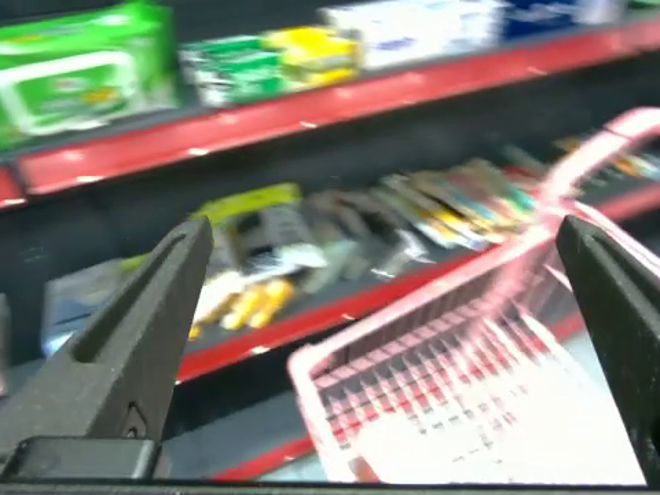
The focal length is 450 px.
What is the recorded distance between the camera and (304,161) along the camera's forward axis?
1.012 meters

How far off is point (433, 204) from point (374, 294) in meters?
0.265

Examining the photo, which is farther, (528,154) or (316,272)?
(528,154)

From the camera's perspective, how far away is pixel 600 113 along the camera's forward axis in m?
1.227

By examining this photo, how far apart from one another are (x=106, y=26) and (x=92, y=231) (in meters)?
0.584

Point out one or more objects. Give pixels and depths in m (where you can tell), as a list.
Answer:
- green wipes pack (54, 69): 0.455 m
- shelf (365, 96): 0.601 m
- pink wire cart (659, 127)

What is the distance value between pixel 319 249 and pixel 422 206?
28.6 cm

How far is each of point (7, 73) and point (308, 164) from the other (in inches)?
25.02

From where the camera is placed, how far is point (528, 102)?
1128 millimetres

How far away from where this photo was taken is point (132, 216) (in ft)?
3.167

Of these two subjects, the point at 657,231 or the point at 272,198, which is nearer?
the point at 272,198

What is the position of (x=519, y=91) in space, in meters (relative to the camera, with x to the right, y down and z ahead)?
(0.464, -0.384, 1.092)

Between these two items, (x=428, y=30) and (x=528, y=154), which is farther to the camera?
(x=528, y=154)

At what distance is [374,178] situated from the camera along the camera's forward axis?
1.104 metres

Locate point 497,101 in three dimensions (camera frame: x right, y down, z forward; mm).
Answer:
(409, -359, 1092)

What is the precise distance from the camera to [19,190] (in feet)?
1.664

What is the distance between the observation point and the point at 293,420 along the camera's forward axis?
3.612 feet

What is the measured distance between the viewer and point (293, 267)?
0.818 meters
